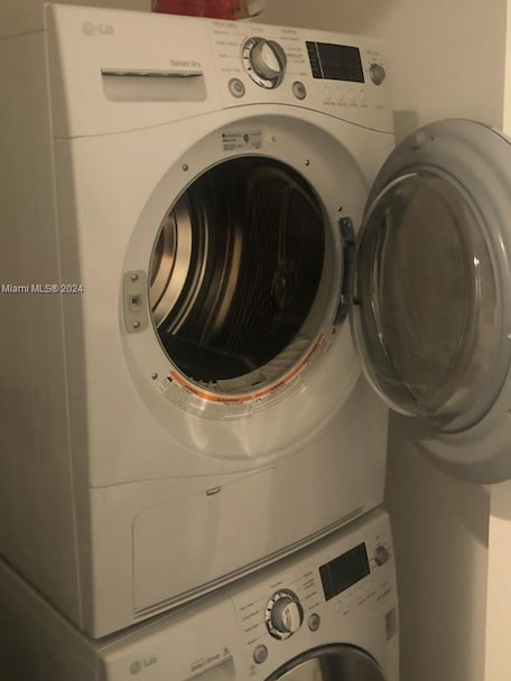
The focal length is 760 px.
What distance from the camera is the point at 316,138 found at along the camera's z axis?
3.31ft

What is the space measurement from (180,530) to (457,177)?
1.83ft

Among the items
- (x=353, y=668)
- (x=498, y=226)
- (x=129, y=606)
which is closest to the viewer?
(x=498, y=226)

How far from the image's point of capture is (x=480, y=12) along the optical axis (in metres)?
1.10

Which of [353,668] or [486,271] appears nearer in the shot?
[486,271]

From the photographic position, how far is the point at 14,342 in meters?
1.00

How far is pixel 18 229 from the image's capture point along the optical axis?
0.93 m

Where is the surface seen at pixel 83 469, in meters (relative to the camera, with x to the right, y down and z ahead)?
(-0.20, 0.15, 0.91)

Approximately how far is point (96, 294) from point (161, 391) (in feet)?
0.55

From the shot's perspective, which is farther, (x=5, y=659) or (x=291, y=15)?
(x=291, y=15)

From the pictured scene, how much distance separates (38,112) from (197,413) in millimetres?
419

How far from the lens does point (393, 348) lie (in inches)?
41.3

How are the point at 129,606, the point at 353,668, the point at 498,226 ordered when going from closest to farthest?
1. the point at 498,226
2. the point at 129,606
3. the point at 353,668

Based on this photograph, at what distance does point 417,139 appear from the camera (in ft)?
3.07

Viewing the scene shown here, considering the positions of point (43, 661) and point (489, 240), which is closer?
point (489, 240)

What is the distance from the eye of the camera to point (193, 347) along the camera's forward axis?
3.93ft

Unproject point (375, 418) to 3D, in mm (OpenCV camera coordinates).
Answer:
(188, 121, 1177)

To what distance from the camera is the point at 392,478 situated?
1415mm

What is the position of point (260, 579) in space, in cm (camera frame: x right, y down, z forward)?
(1, 34, 109)

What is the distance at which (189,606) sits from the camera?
1035mm

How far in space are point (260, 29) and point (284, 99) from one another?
0.31 ft

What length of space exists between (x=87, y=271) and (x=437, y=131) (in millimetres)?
452

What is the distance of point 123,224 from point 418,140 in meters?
0.38
